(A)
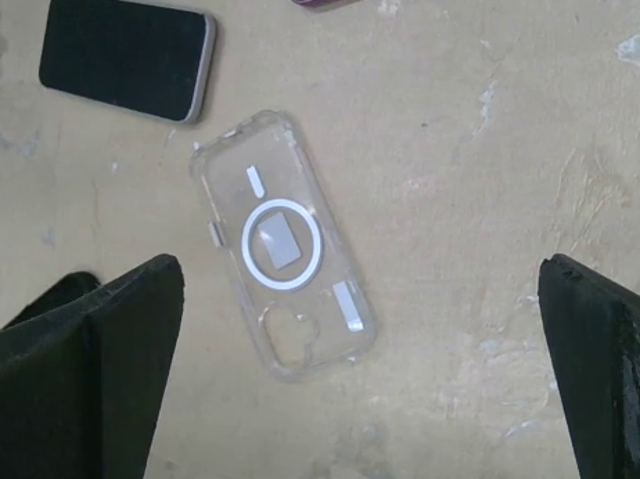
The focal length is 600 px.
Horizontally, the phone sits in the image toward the left.
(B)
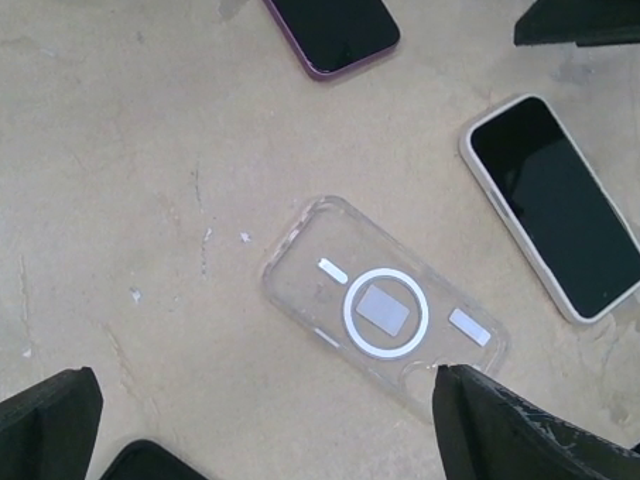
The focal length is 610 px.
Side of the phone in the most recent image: right.
